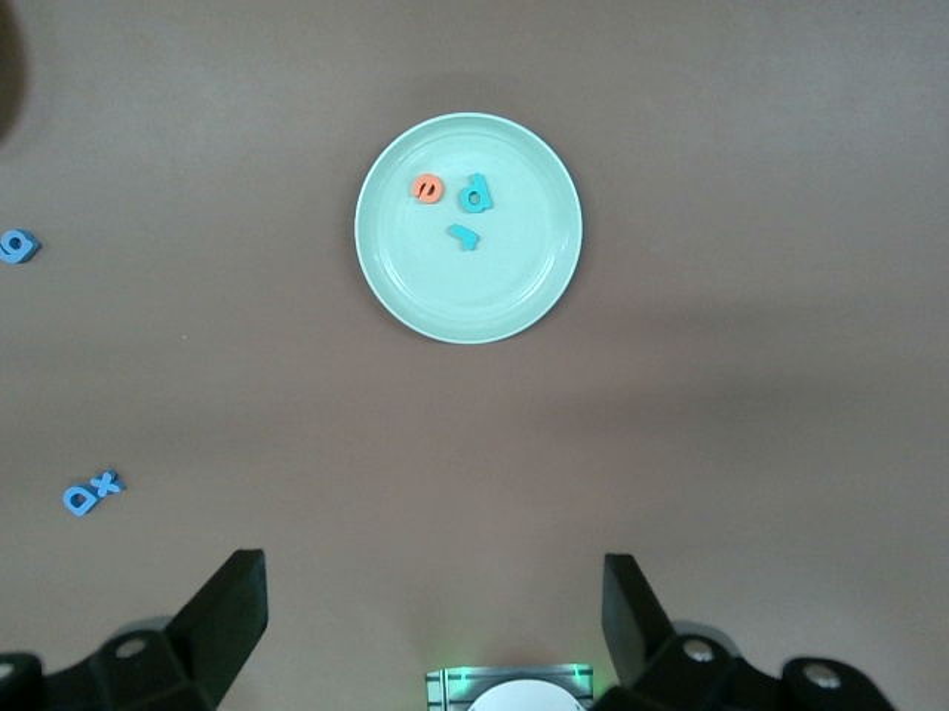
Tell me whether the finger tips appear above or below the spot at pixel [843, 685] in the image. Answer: above
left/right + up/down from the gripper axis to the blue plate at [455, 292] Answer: left 0.006 meters, up 0.077 meters
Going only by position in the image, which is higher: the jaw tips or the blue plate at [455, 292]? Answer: the blue plate at [455, 292]
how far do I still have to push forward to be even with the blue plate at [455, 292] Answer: ~0.384 meters
